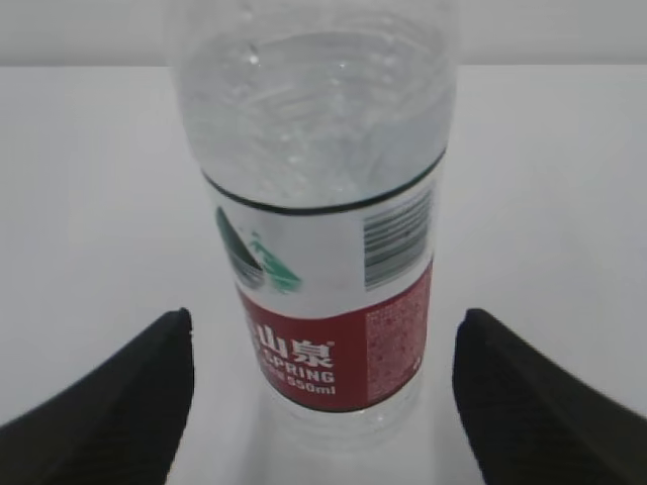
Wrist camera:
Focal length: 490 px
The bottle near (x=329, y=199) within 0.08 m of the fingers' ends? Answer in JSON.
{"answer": true}

